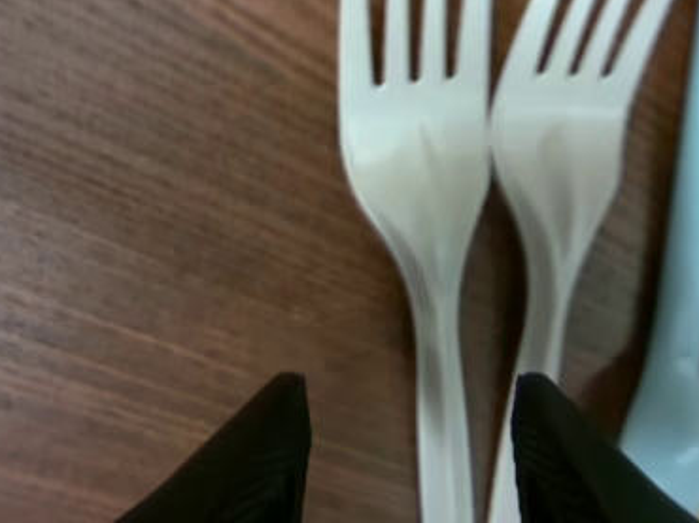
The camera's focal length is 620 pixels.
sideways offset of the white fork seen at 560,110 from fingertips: right by 3 centimetres
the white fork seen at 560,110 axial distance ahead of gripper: 4 centimetres
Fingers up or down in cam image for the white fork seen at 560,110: up
